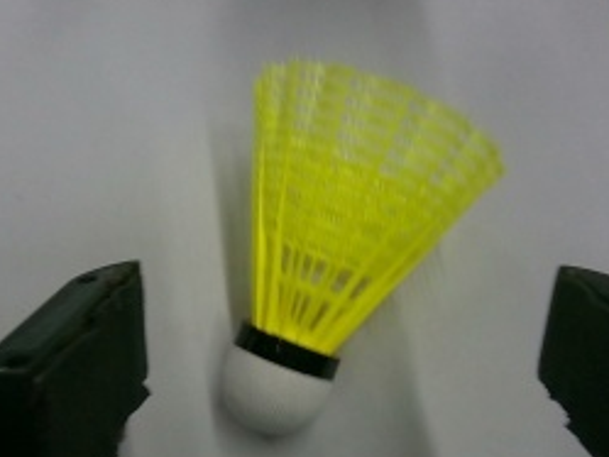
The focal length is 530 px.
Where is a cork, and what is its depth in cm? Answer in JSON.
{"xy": [275, 389], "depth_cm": 12.1}
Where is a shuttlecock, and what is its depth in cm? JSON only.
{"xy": [353, 228], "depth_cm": 11.8}
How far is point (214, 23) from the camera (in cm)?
18.4
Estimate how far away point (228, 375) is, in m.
0.128
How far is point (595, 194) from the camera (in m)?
0.166
